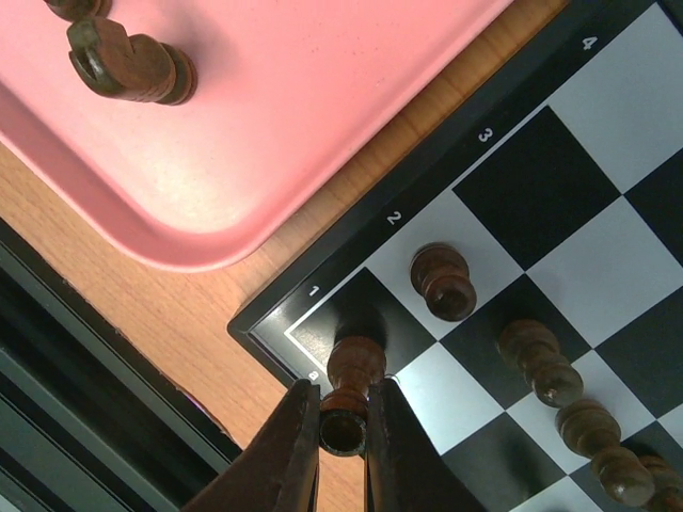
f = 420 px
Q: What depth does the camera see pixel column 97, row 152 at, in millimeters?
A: The camera is separated from pixel column 97, row 152 by 131 millimeters.
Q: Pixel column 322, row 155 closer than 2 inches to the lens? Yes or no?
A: no
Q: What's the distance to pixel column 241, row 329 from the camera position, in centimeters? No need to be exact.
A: From the lens, pixel column 241, row 329 is about 13 centimeters away.
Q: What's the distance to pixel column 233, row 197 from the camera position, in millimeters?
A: From the viewpoint of this photo, pixel column 233, row 197 is 131 millimeters away.
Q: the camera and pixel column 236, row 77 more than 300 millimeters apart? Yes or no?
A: no
